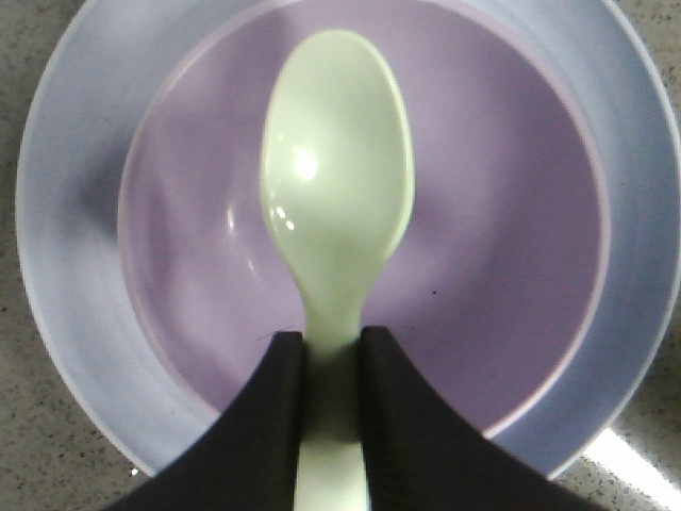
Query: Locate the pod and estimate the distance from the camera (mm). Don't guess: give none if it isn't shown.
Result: none
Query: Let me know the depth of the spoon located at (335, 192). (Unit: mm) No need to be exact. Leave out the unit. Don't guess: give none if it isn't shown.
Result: 117
